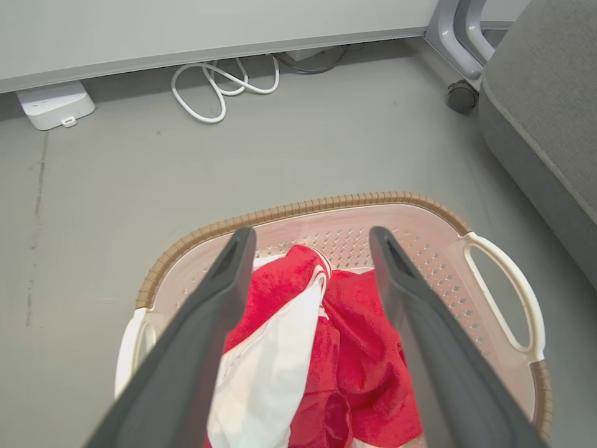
Estimate the distance from the camera to the clothing located at <355, 348>. Report lengths in inches. Digits only. -> 11.0
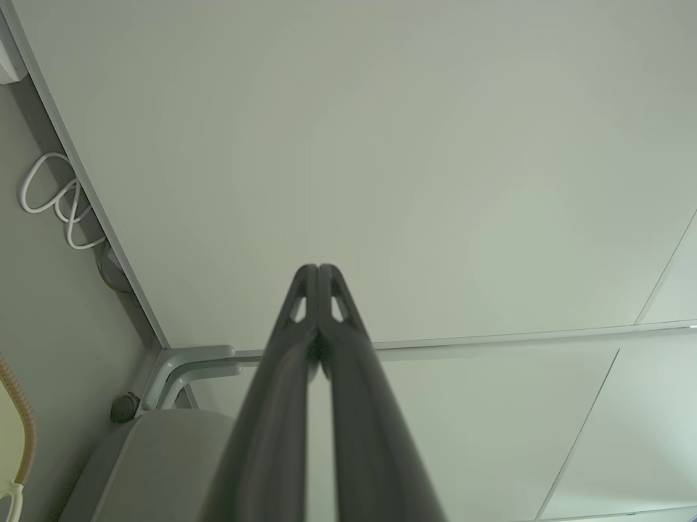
Estimate the distance from the camera to the spot at pixel <316, 151>. Report lengths in inches. Digits only. -> 23.9
